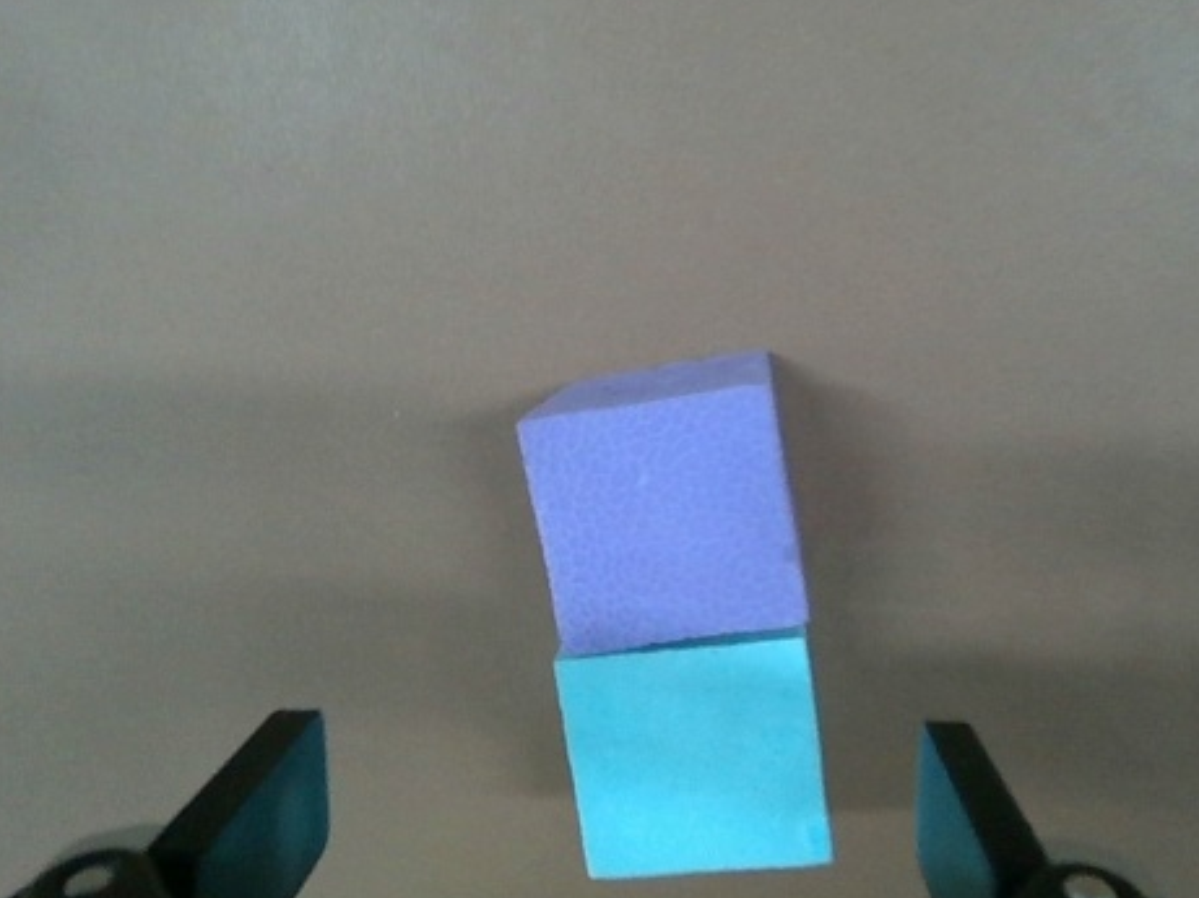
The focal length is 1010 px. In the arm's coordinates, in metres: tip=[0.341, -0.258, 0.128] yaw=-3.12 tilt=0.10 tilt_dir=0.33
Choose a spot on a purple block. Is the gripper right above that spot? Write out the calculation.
Purple block: pixel (659, 482)
Spot straight below the gripper: (673, 616)
Error right in the picture ≈ -0.002 m
Error up in the picture ≈ 0.033 m
Picture right, in the arm's axes = (cos(yaw), sin(yaw)) = (cos(-3.12), sin(-3.12)) = (-1.000, -0.022)
Picture up, in the arm's axes = (-sin(yaw), cos(yaw)) = (0.022, -1.000)
Move = error right × picture right + error up × picture up = -0.002 × (-1.000, -0.022) + 0.033 × (0.022, -1.000) = (0.003, -0.033) m
Target = tip + move = (0.341, -0.258) + (0.003, -0.033) = (0.344, -0.291) m
Length of the move = √(0.003² + (-0.033)²) = 0.033 m
Lined up (within 0.02 m)? 0.033 ≥ 0.02, so no
